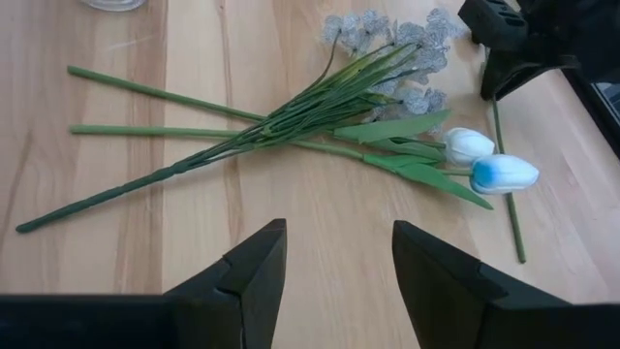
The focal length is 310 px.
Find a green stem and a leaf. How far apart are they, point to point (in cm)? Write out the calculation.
Green stem: pixel (76, 71), depth ≈ 20.3 cm
Leaf: pixel (382, 130), depth ≈ 24.9 cm
Difference in the image plane ≈ 21.3 cm
Depth difference = 24.9 − 20.3 = 4.6 cm
Straight-line distance = √(difference in the image plane² + depth difference²) = √(21.3² + 4.6²) = 21.8 cm
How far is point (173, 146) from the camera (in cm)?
20.6
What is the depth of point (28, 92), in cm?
18.9
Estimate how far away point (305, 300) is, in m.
0.19
